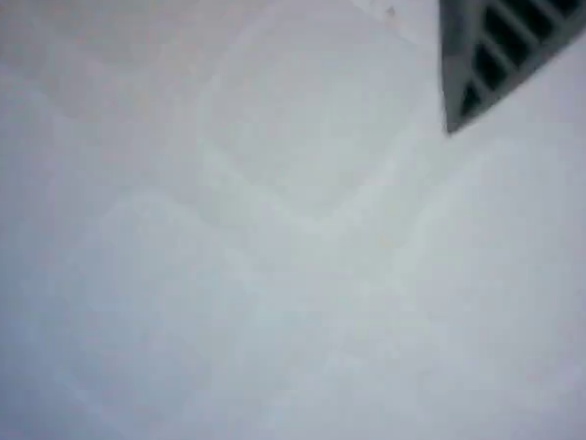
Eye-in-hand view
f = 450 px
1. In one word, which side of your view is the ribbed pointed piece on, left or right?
Right
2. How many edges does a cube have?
Twelve edges
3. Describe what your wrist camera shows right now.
Most of the view is a pale, whitish surface with a faint, blurry pattern of rounded diamond-like shapes. A dark grey, ribbed, pointed piece, probably part of the gripper, comes in at the top right. Nothing else can be made out clearly.
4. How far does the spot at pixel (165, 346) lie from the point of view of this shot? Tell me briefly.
About 25.3 cm from the camera.
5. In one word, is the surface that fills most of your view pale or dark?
Pale
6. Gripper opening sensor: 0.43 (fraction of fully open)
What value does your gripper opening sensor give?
The gripper opening sensor reads 0.43 of fully open.
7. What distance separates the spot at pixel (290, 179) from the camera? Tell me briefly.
About 23.7 cm from the camera.
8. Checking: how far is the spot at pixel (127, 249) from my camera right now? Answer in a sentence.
It's about 23.6 cm away.
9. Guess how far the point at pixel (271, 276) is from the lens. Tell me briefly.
Close to 24.9 cm.
